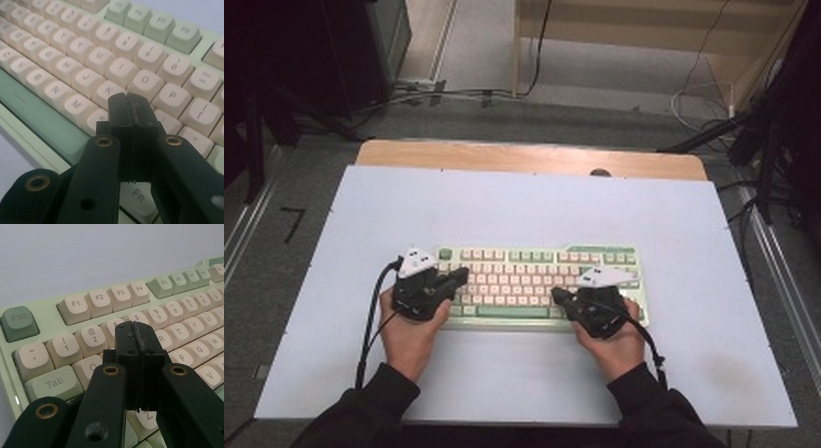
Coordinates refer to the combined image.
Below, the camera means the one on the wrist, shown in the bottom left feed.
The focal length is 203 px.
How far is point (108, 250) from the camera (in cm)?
26.3
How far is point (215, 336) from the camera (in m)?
0.162
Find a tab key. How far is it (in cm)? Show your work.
Location: (53, 384)
Edges: (29, 396), (76, 379)
Apparent size = sqrt((76 - 29)^2 + (396 - 379)^2) = 50 px
Real size ≈ 2.5 cm
Depth = focal length * real size / apparent size = 203 * 2.5 / 50 = 10.2 cm
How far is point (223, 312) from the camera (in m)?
0.183
